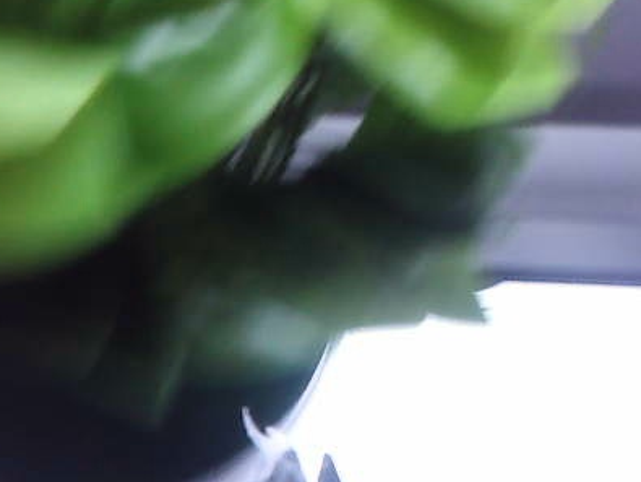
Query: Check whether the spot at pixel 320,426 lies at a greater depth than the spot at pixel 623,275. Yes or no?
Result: No
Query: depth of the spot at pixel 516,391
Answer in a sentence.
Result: It's roughly 397 mm from the lens.
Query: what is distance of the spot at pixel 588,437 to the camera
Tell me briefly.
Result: 377 mm, roughly.
